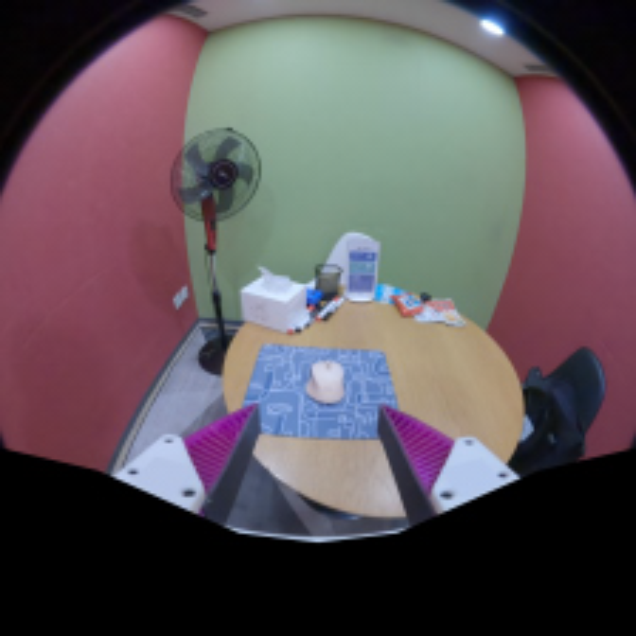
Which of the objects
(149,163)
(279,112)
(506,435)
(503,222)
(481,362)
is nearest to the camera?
(506,435)

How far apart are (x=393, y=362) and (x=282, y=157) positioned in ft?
4.212

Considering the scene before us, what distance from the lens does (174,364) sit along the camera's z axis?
4.754ft

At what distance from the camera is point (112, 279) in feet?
2.754

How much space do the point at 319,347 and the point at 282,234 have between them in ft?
3.550

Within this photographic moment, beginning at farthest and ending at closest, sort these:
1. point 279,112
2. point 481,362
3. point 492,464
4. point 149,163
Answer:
point 279,112
point 149,163
point 481,362
point 492,464

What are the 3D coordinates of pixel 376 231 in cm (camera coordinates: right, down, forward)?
(35.7, -53.1, 144.8)

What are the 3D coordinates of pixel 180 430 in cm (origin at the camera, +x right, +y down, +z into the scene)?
(-72.4, 59.2, 105.3)

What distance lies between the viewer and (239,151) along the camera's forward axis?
90.4 cm

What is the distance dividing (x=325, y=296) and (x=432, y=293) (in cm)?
117.0

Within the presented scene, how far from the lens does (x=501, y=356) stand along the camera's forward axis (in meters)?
0.600

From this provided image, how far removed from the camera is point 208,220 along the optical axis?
1044mm

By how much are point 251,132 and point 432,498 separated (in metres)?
1.635

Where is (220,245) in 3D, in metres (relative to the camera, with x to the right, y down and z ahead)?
(-0.653, -0.475, 1.513)

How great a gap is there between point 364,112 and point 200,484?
5.295ft

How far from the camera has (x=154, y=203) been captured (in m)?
1.065

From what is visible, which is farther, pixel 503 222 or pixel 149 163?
pixel 503 222

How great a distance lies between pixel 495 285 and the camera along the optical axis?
157.1 centimetres

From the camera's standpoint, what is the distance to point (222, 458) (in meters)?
0.093

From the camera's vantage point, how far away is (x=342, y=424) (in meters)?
0.418

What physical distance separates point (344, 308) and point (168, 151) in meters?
1.408

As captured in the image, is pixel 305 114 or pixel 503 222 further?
pixel 503 222

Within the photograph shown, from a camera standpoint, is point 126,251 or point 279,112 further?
point 279,112
